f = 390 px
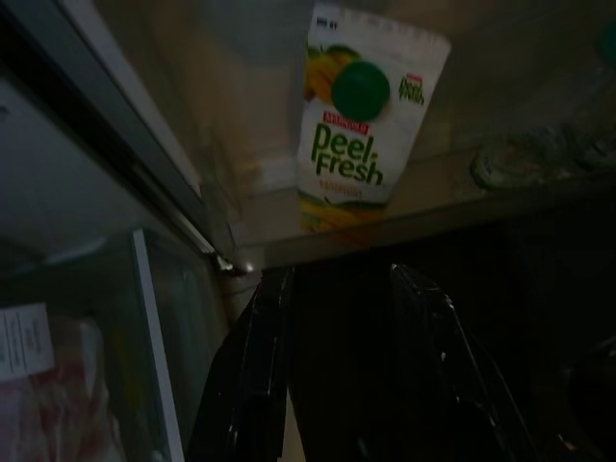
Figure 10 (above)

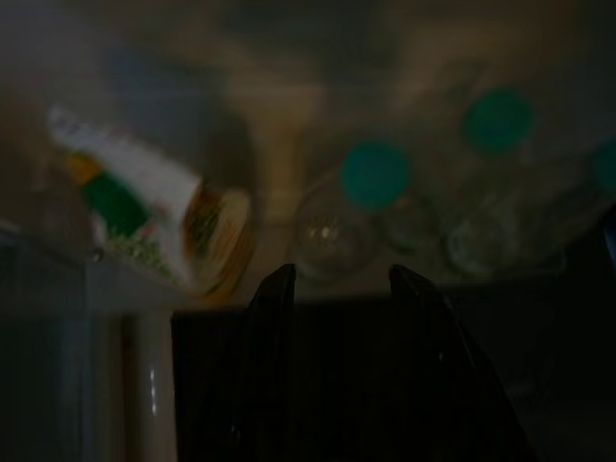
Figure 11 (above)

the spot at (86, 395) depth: 34 cm
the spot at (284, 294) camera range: 9 cm
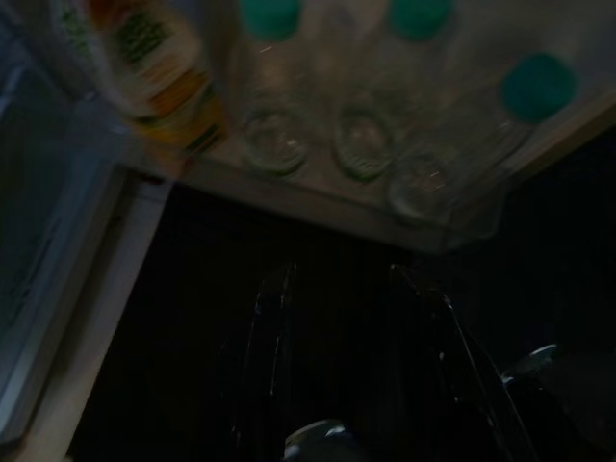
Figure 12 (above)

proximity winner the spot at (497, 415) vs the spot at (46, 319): the spot at (497, 415)
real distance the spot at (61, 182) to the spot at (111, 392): 24 cm
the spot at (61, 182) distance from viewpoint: 36 cm
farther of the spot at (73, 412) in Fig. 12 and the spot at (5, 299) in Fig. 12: the spot at (73, 412) in Fig. 12
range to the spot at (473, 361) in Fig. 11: 7 cm
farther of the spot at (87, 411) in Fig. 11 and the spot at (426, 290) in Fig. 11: the spot at (87, 411) in Fig. 11
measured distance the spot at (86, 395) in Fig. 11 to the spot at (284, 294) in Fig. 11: 33 cm
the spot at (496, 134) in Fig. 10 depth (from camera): 40 cm
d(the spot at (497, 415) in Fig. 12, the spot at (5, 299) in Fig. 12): 42 cm
